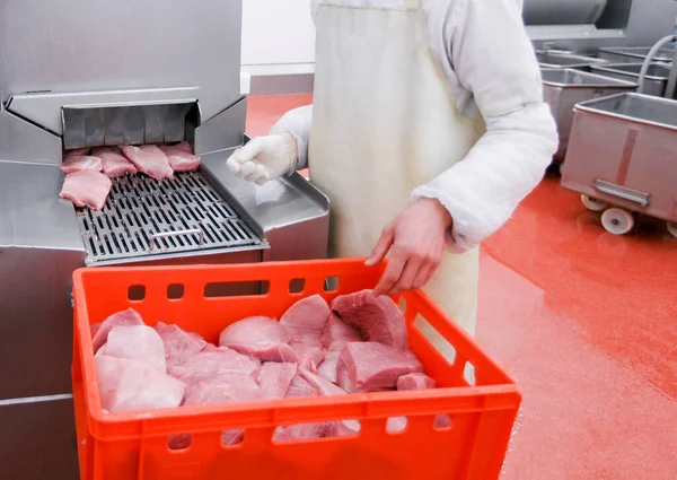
Query: The metal conveyor grate seen at (160, 219) from the raw meat piece seen at (213, 366), distance? Use metres. Digits only.
Result: 0.38
Query: Which one is more distant from the lens: the raw meat piece seen at (213, 366) or the meat on conveyor seen at (149, 160)?
Result: meat on conveyor
